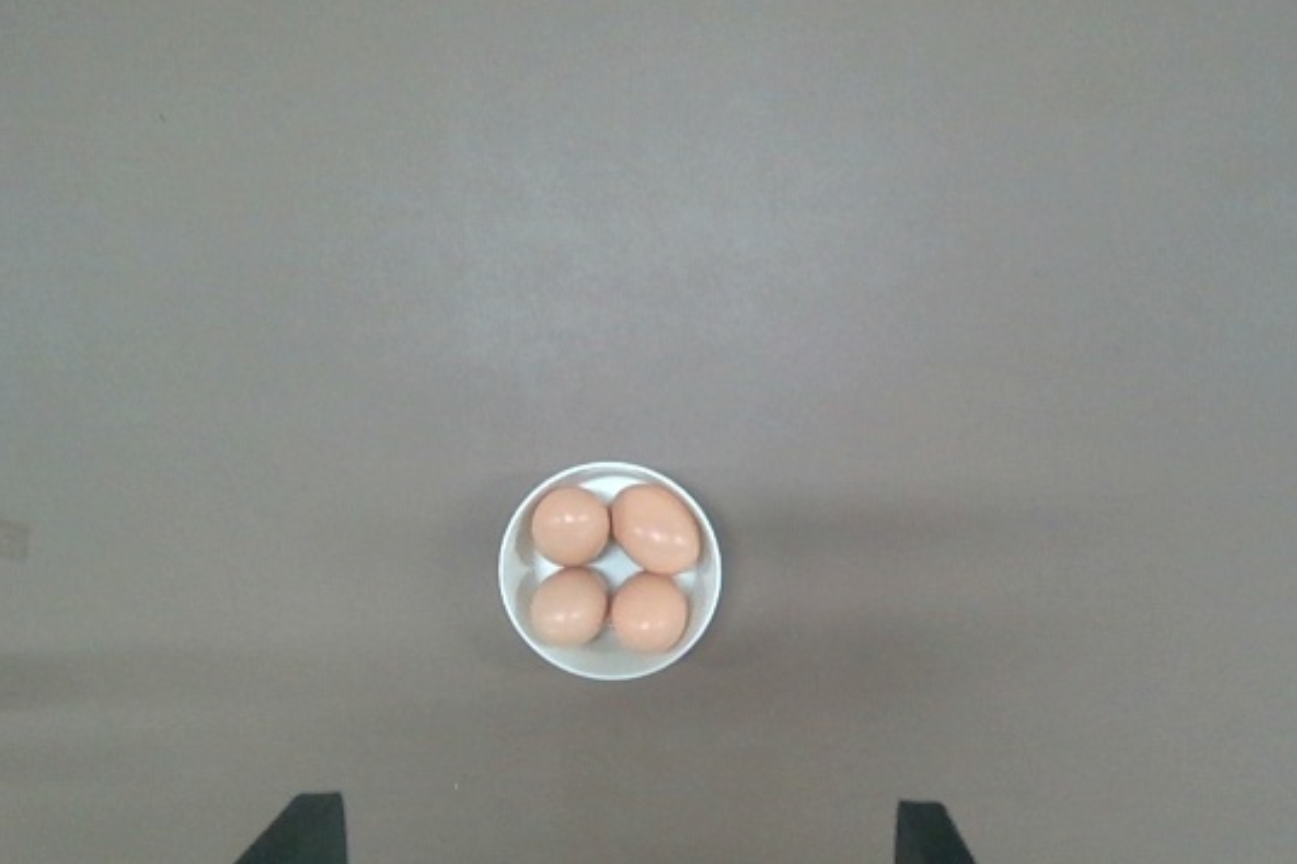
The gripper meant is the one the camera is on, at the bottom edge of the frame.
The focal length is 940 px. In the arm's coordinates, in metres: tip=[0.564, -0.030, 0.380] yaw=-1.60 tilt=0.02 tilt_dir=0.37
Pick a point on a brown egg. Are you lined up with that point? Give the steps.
Brown egg: pixel (654, 526)
Where the gripper would land: (669, 533)
Error right in the picture ≈ -0.008 m
Error up in the picture ≈ 0.004 m
Picture right, in the arm's axes = (cos(yaw), sin(yaw)) = (cos(-1.60), sin(-1.60)) = (-0.029, -1.000)
Picture up, in the arm's axes = (-sin(yaw), cos(yaw)) = (1.000, -0.029)
Move = error right × picture right + error up × picture up = -0.008 × (-0.029, -1.000) + 0.004 × (1.000, -0.029) = (0.004, 0.008) m
Goal = tip + move = (0.564, -0.030) + (0.004, 0.008) = (0.568, -0.022) m
Length of the move = √(0.004² + 0.008²) = 0.009 m
Lined up (within 0.02 m)? 0.009 < 0.02, so yes
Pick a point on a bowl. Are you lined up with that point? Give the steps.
Bowl: pixel (601, 659)
Where the gripper would land: (669, 533)
Error right in the picture ≈ -0.039 m
Error up in the picture ≈ -0.071 m
Picture right, in the arm's axes = (cos(yaw), sin(yaw)) = (cos(-1.60), sin(-1.60)) = (-0.029, -1.000)
Picture up, in the arm's axes = (-sin(yaw), cos(yaw)) = (1.000, -0.029)
Move = error right × picture right + error up × picture up = -0.039 × (-0.029, -1.000) + (-0.071) × (1.000, -0.029) = (-0.070, 0.041) m
Goal = tip + move = (0.564, -0.030) + (-0.070, 0.041) = (0.494, 0.011) m
Length of the move = √((-0.070)² + 0.041²) = 0.081 m
Lined up (within 0.02 m)? 0.081 ≥ 0.02, so no
